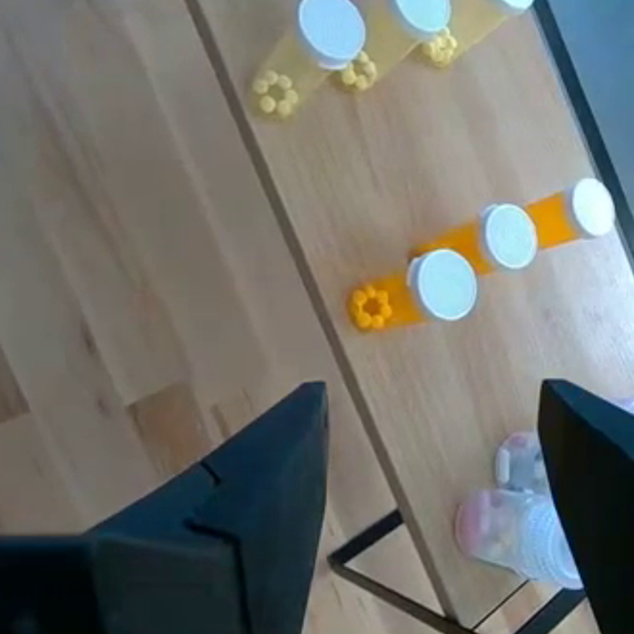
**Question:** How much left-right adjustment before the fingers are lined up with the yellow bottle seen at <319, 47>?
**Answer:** Left: 3.4 cm

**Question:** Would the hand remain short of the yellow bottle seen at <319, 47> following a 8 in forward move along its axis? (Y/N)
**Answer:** N

